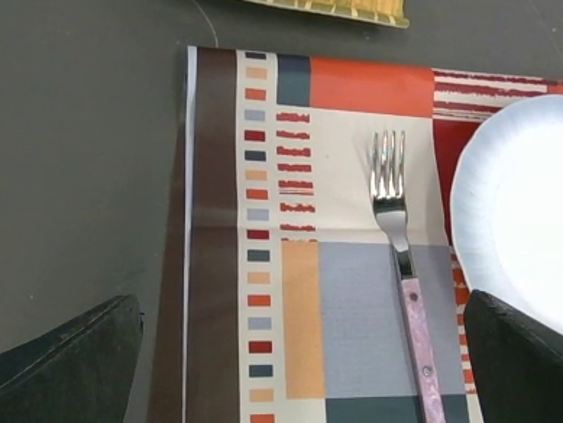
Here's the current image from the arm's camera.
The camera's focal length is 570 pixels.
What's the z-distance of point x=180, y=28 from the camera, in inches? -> 16.0 inches
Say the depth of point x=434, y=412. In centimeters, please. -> 33.1 centimeters
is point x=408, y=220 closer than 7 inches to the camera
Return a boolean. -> false
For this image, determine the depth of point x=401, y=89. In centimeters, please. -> 40.6 centimeters
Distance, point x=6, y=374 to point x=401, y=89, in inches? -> 14.1 inches
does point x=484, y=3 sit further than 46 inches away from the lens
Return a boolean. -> false
